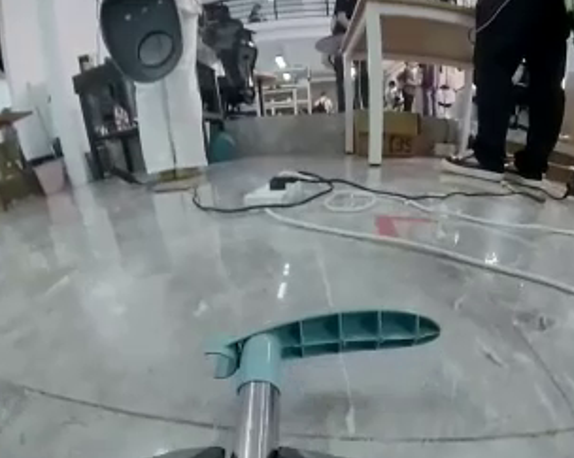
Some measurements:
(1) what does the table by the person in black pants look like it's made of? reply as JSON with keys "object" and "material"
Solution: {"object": "table", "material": "wood"}
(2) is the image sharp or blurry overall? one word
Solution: blurry
(3) Along the viewing direction, how far away is the teal grip near [338, 334], in centimetres?
Solution: Around 15.4 centimetres
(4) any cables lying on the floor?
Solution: yes, black and white ones
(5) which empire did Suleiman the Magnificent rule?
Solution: the Ottoman Empire
